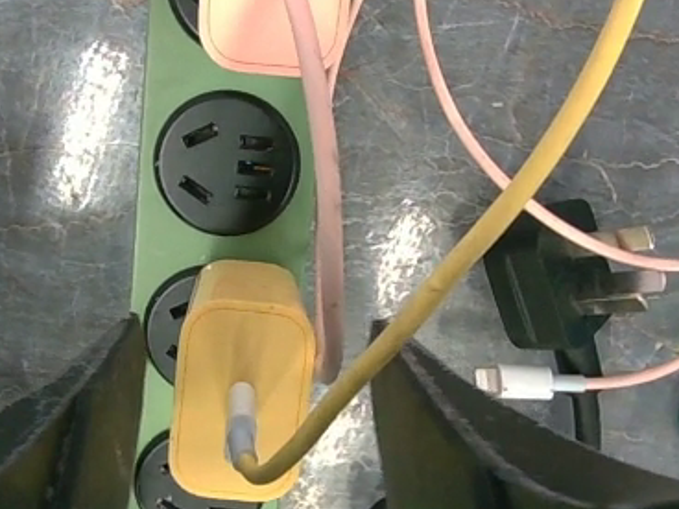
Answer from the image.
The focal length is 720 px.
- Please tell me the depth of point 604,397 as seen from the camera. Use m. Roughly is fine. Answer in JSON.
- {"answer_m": 0.23}
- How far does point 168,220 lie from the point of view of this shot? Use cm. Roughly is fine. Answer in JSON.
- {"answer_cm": 18}
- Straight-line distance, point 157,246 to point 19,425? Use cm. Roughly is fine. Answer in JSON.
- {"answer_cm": 10}
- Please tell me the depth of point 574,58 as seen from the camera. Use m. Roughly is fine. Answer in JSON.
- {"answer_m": 0.21}
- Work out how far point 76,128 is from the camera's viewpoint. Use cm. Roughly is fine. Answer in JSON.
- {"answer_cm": 20}
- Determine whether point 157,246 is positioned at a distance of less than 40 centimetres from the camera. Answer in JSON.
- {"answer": true}
